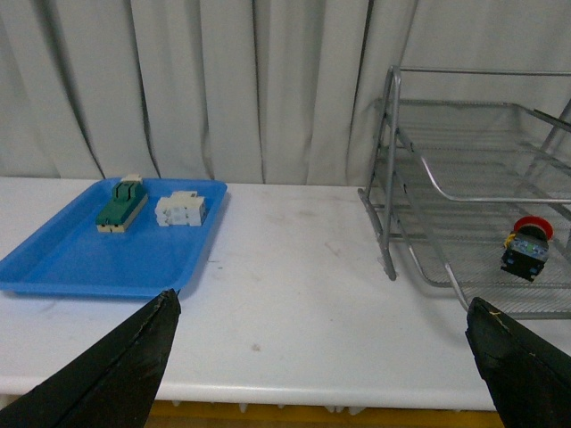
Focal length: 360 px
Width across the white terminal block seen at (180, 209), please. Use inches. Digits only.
3.3
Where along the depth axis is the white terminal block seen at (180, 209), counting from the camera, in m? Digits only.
0.606
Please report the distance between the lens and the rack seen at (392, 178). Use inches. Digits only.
19.8
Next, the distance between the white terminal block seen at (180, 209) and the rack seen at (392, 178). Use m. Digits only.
0.347
